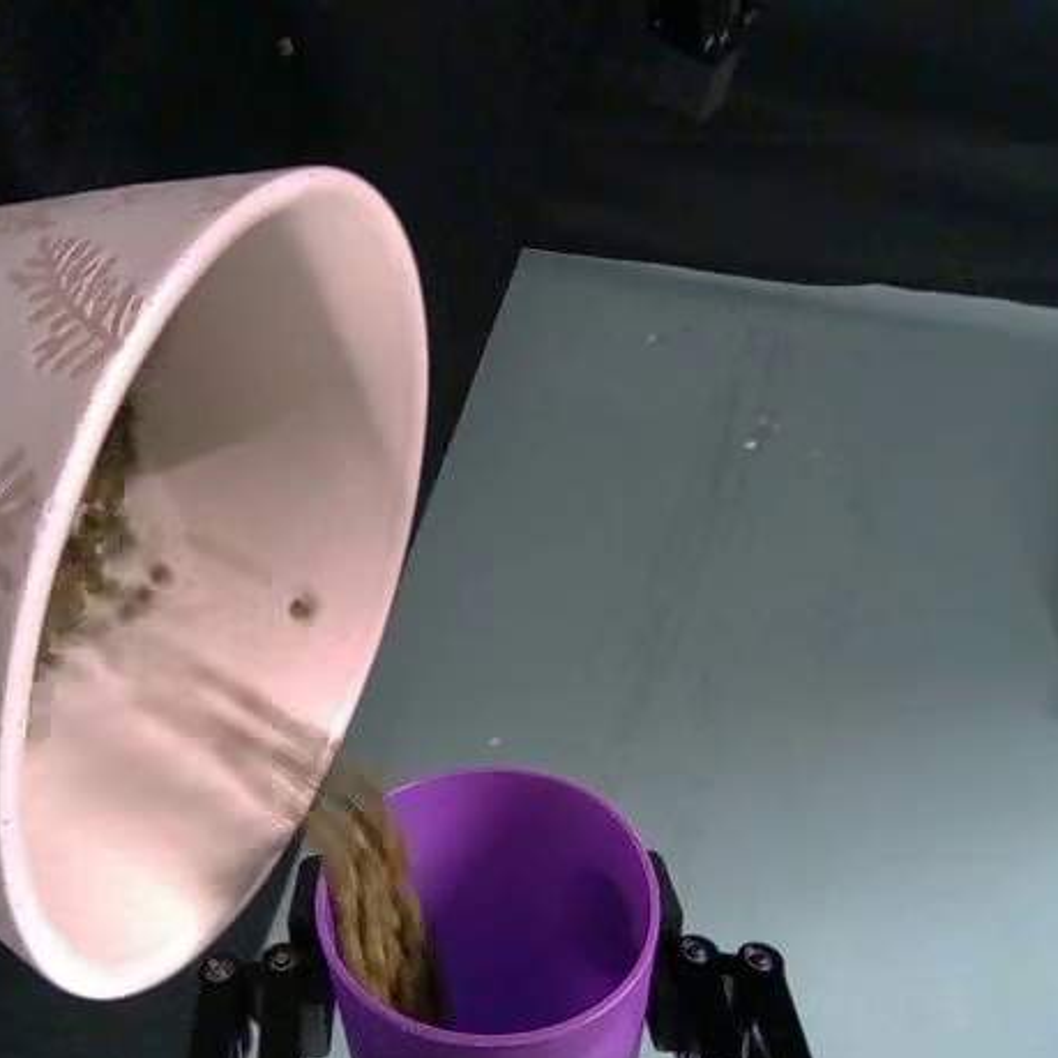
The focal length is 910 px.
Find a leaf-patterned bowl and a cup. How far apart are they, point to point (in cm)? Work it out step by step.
Leaf-patterned bowl: pixel (213, 579), depth ≈ 20.3 cm
Cup: pixel (489, 920), depth ≈ 16.0 cm
Difference across the image ≈ 8.3 cm
Depth difference = 20.3 − 16.0 = 4.3 cm
Total distance = √(difference across the image² + depth difference²) = √(8.3² + 4.3²) = 9.3 cm
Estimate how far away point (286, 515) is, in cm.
20.1
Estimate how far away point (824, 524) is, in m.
0.74
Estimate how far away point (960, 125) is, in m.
0.66
